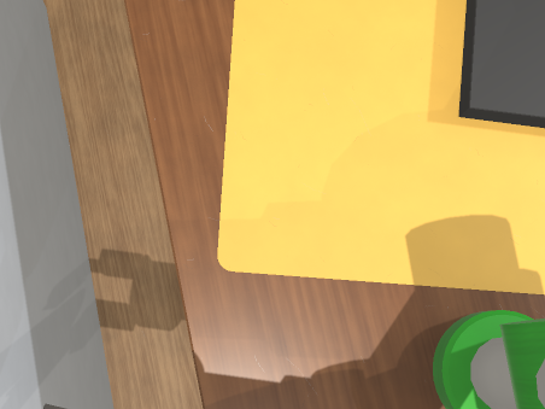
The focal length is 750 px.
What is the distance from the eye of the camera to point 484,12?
713 millimetres

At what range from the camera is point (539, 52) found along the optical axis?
0.711 m

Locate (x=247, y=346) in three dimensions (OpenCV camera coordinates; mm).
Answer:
(-23, 126, 671)

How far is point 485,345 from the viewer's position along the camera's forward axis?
647 mm

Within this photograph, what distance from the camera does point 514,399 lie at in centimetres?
57.1

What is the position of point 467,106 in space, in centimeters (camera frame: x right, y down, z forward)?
(17.6, -8.9, 70.2)

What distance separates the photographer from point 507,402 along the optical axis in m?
0.587

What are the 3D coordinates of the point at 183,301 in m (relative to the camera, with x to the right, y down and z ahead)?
(-0.080, 0.087, 0.673)

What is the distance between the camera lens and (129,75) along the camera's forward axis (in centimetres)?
141.5

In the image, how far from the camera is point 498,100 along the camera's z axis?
699 millimetres

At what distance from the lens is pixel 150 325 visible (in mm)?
1338

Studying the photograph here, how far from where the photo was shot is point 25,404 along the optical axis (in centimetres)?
70.9
